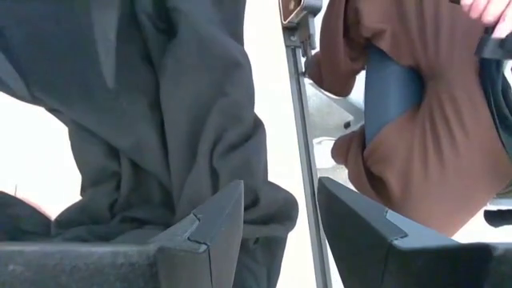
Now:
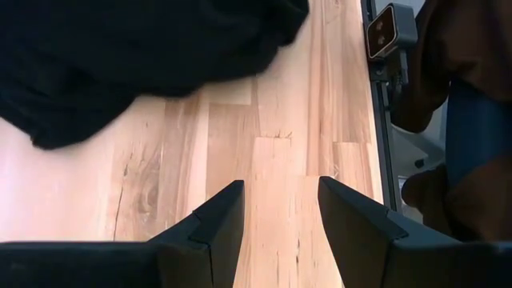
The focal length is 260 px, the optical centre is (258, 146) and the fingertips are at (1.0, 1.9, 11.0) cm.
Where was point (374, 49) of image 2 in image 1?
[286, 14]
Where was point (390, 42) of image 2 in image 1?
[298, 7]
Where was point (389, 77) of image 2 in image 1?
[300, 42]
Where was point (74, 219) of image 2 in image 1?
out of view
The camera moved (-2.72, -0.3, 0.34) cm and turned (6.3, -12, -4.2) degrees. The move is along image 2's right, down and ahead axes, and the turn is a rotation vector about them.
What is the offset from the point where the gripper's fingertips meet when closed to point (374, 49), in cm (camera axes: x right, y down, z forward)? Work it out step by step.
In image 1: (286, 14)
Lens distortion: small
Without the rotation = (286, 14) rotated by (-6.3, 12, 4.2) degrees = (349, 47)
Parallax in x = 349 - 374 = -25 px
Pixels from centre = 349 - 258 = 91 px
Depth = (focal length * move right - pixels from centre * move ahead) / parallax = (260 * (-2.72) - 91 * 0.34) / (-25) = (-707.2 - 30.94) / (-25) = -738.14 / (-25) = 29.5 cm
Right of the camera ≈ 13.3 cm
Down from the camera ≈ -11.1 cm
Offset = (right, down, depth) - fingertips = (13.3, -11.1, 29.5) - (1.0, 1.9, 11.0) = (12.3, -13.0, 18.5) cm
Between the fingers? no
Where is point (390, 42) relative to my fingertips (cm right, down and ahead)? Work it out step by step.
In image 1: (298, 7)
Lens distortion: small
Without the rotation = (298, 7) rotated by (-6.3, 12, 4.2) degrees = (362, 40)
Parallax in x = 362 - 390 = -28 px
Pixels from centre = 362 - 258 = 104 px
Depth = (focal length * move right - pixels from centre * move ahead) / parallax = (260 * (-2.72) - 104 * 0.34) / (-28) = (-707.2 - 35.36) / (-28) = -742.56 / (-28) = 26.5 cm
Right of the camera ≈ 13.6 cm
Down from the camera ≈ -10.8 cm
Offset = (right, down, depth) - fingertips = (13.6, -10.8, 26.5) - (1.0, 1.9, 11.0) = (12.6, -12.7, 15.5) cm
Between the fingers? no
